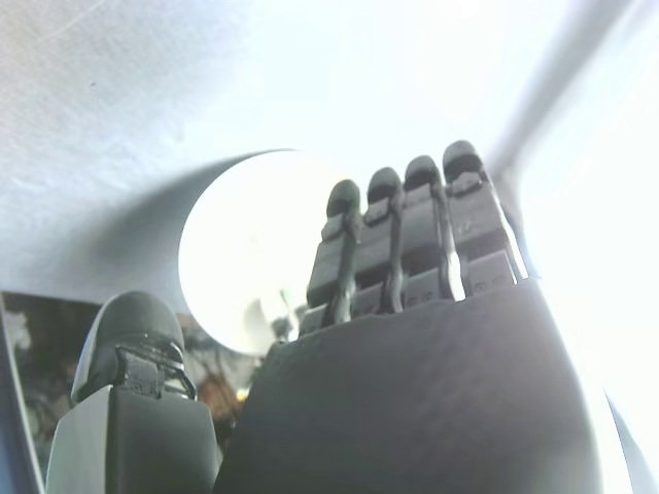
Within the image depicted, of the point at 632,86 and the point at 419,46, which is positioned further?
the point at 632,86

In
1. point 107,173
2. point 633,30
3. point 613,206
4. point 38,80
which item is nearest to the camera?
point 38,80

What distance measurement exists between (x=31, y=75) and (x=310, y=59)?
0.139 meters

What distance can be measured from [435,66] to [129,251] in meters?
0.314

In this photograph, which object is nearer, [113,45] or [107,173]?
[113,45]

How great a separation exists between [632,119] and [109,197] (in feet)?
1.715

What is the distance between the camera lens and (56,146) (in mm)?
182

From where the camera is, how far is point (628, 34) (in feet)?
1.064

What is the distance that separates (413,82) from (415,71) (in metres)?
0.012

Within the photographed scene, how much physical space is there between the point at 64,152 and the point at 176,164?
0.064 meters

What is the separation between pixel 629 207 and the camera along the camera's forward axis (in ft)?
1.473

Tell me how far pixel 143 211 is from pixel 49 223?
6.0 cm

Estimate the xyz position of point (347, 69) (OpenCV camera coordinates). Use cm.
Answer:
(-0.3, -13.2, 23.1)

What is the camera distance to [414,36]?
0.230 metres

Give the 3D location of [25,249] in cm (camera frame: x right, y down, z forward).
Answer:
(-24.2, -1.0, 24.5)

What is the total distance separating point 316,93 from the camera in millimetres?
238

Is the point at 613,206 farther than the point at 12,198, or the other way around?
the point at 613,206

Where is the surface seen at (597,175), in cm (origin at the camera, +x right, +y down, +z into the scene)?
(33.8, -12.0, 46.5)

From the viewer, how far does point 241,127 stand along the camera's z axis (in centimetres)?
23.6

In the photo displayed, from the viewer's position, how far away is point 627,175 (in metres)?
0.425

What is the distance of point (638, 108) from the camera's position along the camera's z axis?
1.200ft

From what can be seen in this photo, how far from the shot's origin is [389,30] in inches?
8.48

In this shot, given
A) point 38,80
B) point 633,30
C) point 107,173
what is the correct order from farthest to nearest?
point 633,30 > point 107,173 > point 38,80
